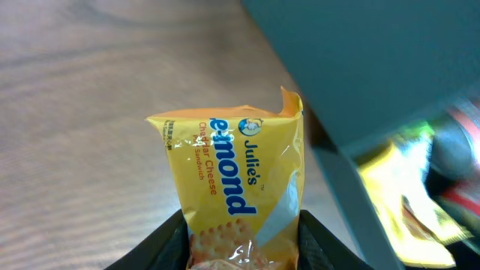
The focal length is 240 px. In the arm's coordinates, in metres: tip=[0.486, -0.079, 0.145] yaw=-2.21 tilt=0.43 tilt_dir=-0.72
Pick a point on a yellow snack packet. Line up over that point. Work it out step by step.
Yellow snack packet: pixel (234, 146)
Where the gripper would land: (239, 221)
Error right in the image ≈ -0.003 m
Error up in the image ≈ 0.030 m
Image right, in the arm's axes = (cos(yaw), sin(yaw)) = (cos(-2.21), sin(-2.21)) = (-0.597, -0.803)
Image up, in the arm's axes = (-sin(yaw), cos(yaw)) = (0.803, -0.597)
Move = error right × image right + error up × image up = -0.003 × (-0.597, -0.803) + 0.030 × (0.803, -0.597) = (0.026, -0.016) m
Goal = tip + move = (0.486, -0.079) + (0.026, -0.016) = (0.512, -0.095) m
Length of the move = √(0.026² + (-0.016)²) = 0.031 m
Lined up before moving (within 0.02 m)? 0.031 ≥ 0.02, so no
